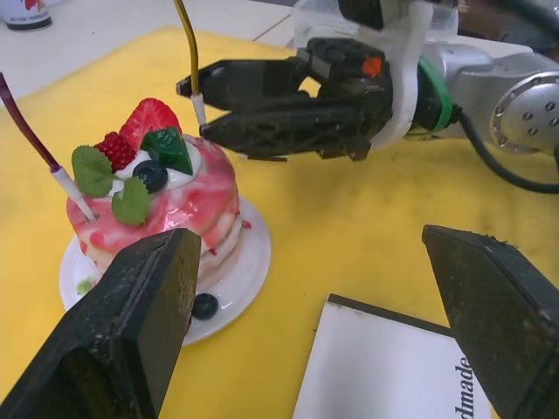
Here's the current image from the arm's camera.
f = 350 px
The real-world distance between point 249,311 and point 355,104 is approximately 12.4 cm.
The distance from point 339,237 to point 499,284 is 15.9 cm.
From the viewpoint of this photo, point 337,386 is 15.5 cm away.
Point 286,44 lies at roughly 49.5 cm from the camera.
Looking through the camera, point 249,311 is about 18.9 cm away.
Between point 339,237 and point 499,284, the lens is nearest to point 499,284.
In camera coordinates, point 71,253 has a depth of 18.7 cm.
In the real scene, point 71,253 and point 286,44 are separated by 42.5 cm, point to point.
